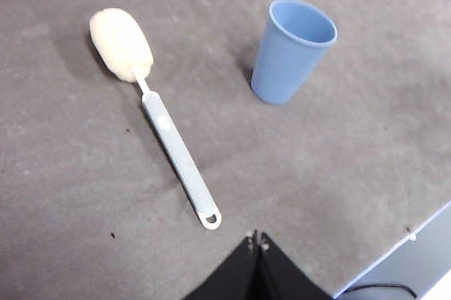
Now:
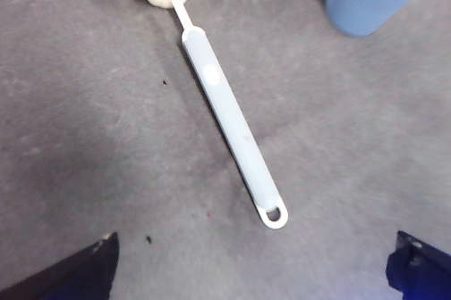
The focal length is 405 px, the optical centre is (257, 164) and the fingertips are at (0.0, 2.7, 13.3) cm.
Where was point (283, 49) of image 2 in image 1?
[219, 111]
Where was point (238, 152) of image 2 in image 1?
[183, 174]
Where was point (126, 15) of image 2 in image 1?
[100, 86]
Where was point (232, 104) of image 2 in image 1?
[179, 142]
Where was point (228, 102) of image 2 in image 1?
[176, 140]
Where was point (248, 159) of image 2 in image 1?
[191, 178]
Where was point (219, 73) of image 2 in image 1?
[170, 121]
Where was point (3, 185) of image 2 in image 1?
[0, 195]
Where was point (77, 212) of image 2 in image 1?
[57, 214]
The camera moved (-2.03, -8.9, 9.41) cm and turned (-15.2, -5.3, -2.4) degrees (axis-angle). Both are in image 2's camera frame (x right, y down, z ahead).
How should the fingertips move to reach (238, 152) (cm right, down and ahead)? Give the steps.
In image 1: (183, 174)
Lens distortion: small
With the camera's turn undone = (183, 174) rotated by (15.2, 5.3, 2.4) degrees = (222, 63)
Parallax in y = 63 - 152 = -89 px
Pixels from centre = 63 - 164 = -101 px
Depth = (focal length * move down - pixels from centre * move ahead) / parallax = (405 * (-8.9) - (-101) * 9.41) / (-89) = (-3604.5 - (-950.41)) / (-89) = -2654.09 / (-89) = 29.8 cm
Right of the camera = (x - centre x) * depth / focal length = (238 - 257) * 29.8 / 405 = -1.4 cm
Down from the camera = (y - centre y) * depth / focal length = (152 - 164) * 29.8 / 405 = -0.9 cm
Offset = (right, down, depth) - fingertips = (-1.4, -0.9, 29.8) - (0.0, 2.7, 13.3) = (-1.4, -3.6, 16.5) cm
Between the fingers? no
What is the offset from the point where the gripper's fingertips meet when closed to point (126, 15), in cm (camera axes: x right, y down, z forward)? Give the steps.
In image 1: (100, 86)
Lens distortion: small
With the camera's turn undone = (100, 86) rotated by (15.2, 5.3, 2.4) degrees = (135, -36)
Parallax in y = -36 - 15 = -51 px
Pixels from centre = -36 - 164 = -200 px
Depth = (focal length * move down - pixels from centre * move ahead) / parallax = (405 * (-8.9) - (-200) * 9.41) / (-51) = (-3604.5 - (-1882)) / (-51) = -1722.5 / (-51) = 33.8 cm
Right of the camera = (x - centre x) * depth / focal length = (126 - 257) * 33.8 / 405 = -10.9 cm
Down from the camera = (y - centre y) * depth / focal length = (15 - 164) * 33.8 / 405 = -12.4 cm
Offset = (right, down, depth) - fingertips = (-10.9, -12.4, 33.8) - (0.0, 2.7, 13.3) = (-10.9, -15.1, 20.5) cm
Between the fingers? no
